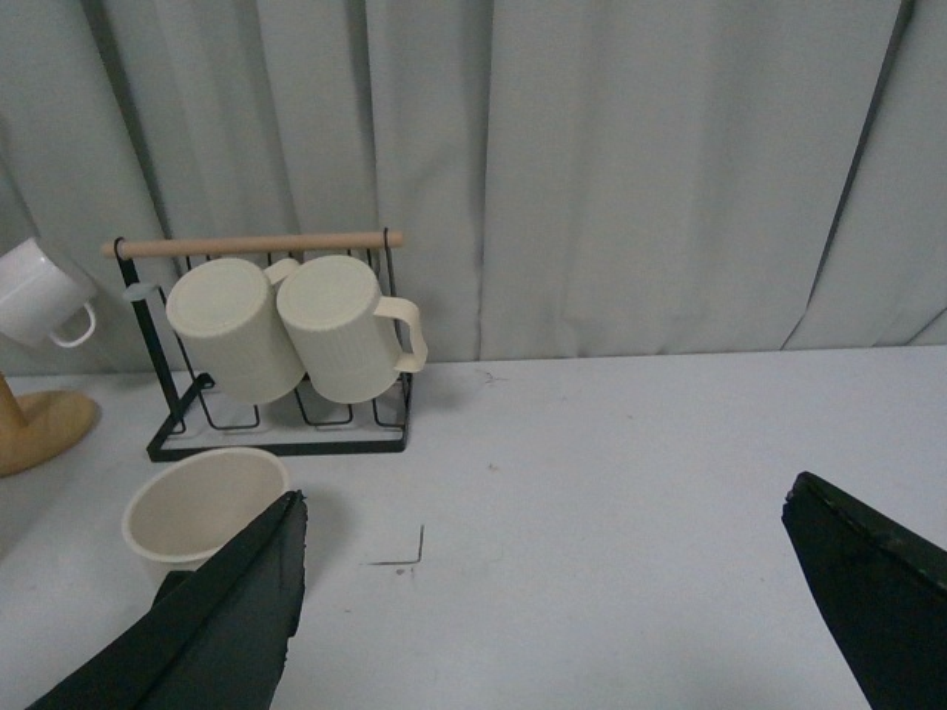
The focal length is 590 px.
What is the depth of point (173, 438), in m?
0.536
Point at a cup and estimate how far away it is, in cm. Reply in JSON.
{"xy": [336, 314], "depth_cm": 41.9}
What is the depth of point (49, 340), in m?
0.619
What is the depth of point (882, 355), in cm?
64.8
